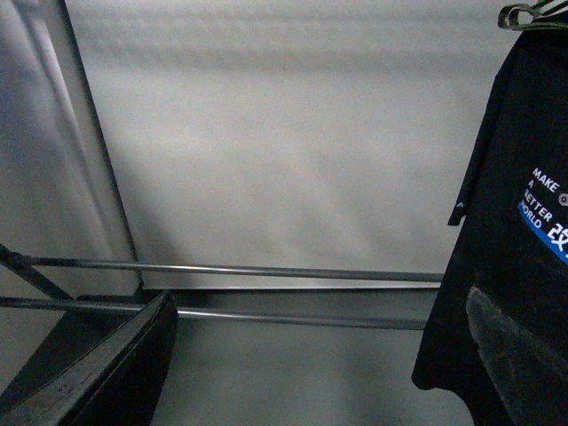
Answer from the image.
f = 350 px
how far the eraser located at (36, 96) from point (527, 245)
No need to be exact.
This image doesn't seem to have an eraser in it.
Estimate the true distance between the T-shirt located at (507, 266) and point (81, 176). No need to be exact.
Approximately 125 cm.
